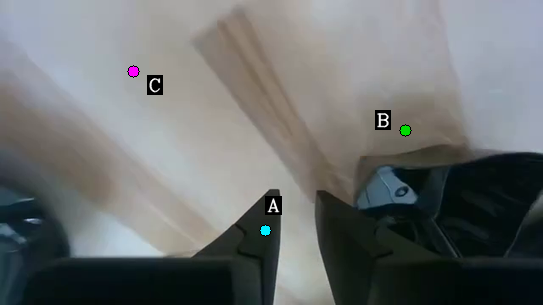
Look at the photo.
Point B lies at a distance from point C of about 116 mm.
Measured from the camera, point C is 102 mm away.
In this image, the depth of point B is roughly 124 mm.
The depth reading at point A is 71 mm.
